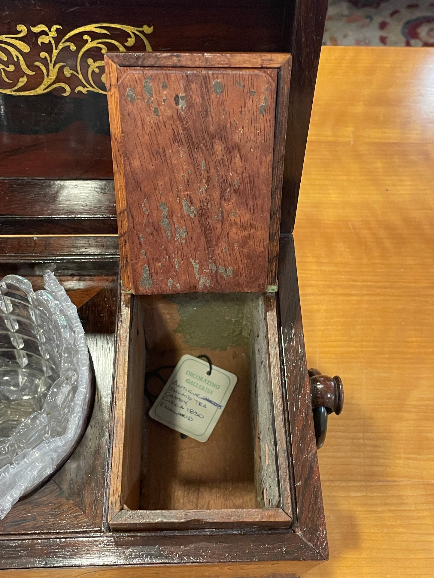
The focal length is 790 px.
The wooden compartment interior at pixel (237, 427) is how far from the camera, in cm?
52.2 centimetres from the camera.

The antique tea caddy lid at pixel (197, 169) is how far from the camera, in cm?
42.1 centimetres from the camera.

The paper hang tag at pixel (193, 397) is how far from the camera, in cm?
52.9 centimetres from the camera.

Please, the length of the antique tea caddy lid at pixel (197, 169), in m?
That's around 0.126 metres.

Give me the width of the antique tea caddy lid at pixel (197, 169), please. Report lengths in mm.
It measures about 90 millimetres.

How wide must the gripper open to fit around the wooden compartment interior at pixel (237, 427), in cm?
Roughly 10.0 centimetres.

